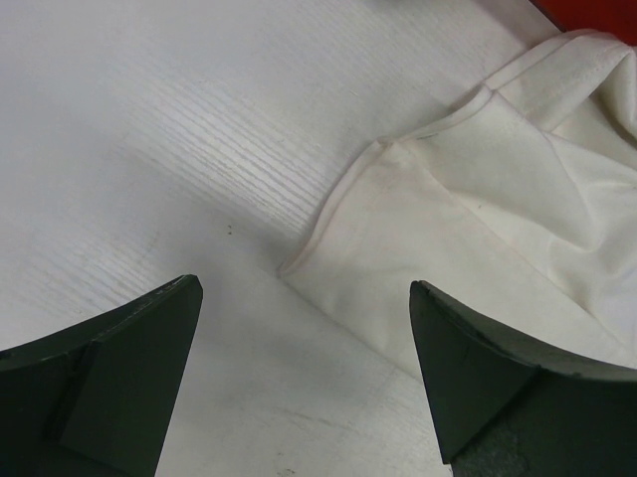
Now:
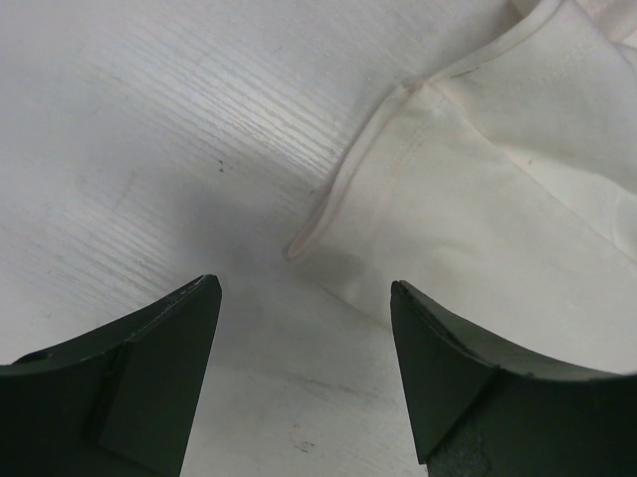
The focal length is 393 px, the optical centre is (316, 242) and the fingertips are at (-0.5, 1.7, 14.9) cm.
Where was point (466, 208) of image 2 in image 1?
[426, 242]
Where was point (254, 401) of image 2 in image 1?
[243, 431]
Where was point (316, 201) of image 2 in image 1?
[304, 229]
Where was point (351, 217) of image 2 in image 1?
[333, 242]
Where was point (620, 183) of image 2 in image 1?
[550, 229]
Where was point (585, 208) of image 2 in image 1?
[523, 246]
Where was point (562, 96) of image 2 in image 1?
[501, 159]
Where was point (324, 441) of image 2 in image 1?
[304, 469]
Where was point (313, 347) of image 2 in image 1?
[297, 380]
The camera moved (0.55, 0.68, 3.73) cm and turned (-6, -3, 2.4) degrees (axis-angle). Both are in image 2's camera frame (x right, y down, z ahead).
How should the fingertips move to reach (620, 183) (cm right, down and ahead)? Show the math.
Match in image 1: (550, 229)
Lens distortion: small
Without the rotation = (550, 229) rotated by (6, 3, -2.4) degrees = (580, 176)
Parallax in x = 580 - 620 = -40 px
Pixels from centre = 580 - 316 = 264 px
Depth = (focal length * move right - pixels from centre * move ahead) / parallax = (393 * 0.55 - 264 * 3.73) / (-40) = (216.15 - 984.72) / (-40) = -768.57 / (-40) = 19.2 cm
Right of the camera: about 15.1 cm
Down from the camera: about -3.0 cm
Offset = (right, down, depth) - fingertips = (15.1, -3.0, 19.2) - (-0.5, 1.7, 14.9) = (15.6, -4.7, 4.3) cm
Between the fingers? no
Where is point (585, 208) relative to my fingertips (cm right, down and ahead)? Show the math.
Match in image 1: (523, 246)
Lens distortion: small
Without the rotation = (523, 246) rotated by (6, 3, -2.4) degrees = (550, 195)
Parallax in x = 550 - 585 = -35 px
Pixels from centre = 550 - 316 = 234 px
Depth = (focal length * move right - pixels from centre * move ahead) / parallax = (393 * 0.55 - 234 * 3.73) / (-35) = (216.15 - 872.82) / (-35) = -656.67 / (-35) = 18.8 cm
Right of the camera: about 13.1 cm
Down from the camera: about -1.7 cm
Offset = (right, down, depth) - fingertips = (13.1, -1.7, 18.8) - (-0.5, 1.7, 14.9) = (13.6, -3.4, 3.9) cm
Between the fingers? no
